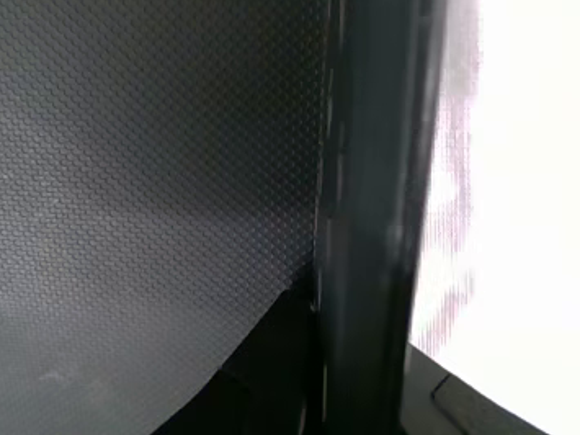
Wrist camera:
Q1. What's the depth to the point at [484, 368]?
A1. 17.8 cm

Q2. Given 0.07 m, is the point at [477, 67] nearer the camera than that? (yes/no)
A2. no

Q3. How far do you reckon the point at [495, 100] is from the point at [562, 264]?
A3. 4.8 cm

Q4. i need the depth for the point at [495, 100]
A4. 15.5 cm

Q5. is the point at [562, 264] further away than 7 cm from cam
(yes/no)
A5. yes

